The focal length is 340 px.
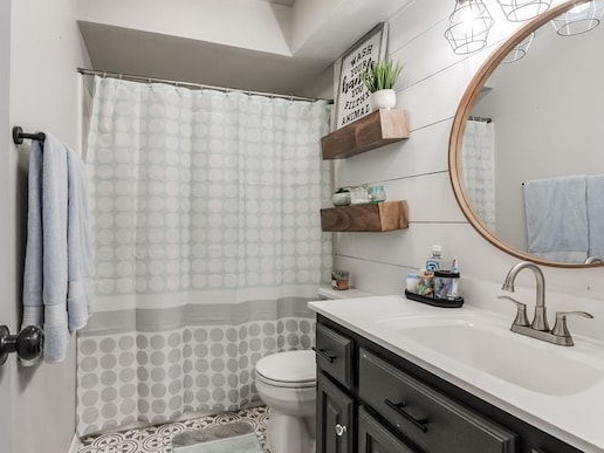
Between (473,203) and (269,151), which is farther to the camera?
(269,151)

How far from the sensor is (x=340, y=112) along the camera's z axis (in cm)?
215

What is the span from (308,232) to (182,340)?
1.02m

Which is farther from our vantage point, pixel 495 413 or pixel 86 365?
pixel 86 365

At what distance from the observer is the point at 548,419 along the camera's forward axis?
60cm

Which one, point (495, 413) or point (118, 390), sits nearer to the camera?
point (495, 413)

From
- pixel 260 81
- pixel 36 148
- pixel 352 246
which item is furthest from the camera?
pixel 260 81

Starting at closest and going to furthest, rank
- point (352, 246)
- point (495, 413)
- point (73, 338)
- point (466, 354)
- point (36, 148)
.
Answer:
point (495, 413) → point (36, 148) → point (466, 354) → point (73, 338) → point (352, 246)

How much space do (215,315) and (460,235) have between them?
4.62 feet

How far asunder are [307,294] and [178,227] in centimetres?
93

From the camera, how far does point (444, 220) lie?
58.9 inches

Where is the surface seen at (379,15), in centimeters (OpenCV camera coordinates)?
(39, -108, 178)

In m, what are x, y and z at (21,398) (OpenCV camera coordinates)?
(-0.85, 0.52, 0.98)

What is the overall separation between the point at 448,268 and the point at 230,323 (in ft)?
4.22

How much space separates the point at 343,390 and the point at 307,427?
715mm

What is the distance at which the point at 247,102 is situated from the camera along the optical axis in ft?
6.92

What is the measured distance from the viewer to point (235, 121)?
6.83 feet

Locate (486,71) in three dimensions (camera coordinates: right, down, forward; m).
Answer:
(0.67, -0.57, 1.30)

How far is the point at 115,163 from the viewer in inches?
70.6

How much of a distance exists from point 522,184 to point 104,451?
7.39 ft

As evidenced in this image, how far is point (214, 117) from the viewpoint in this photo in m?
2.02

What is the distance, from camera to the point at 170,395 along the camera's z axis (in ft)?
6.35

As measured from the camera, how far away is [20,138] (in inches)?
37.0
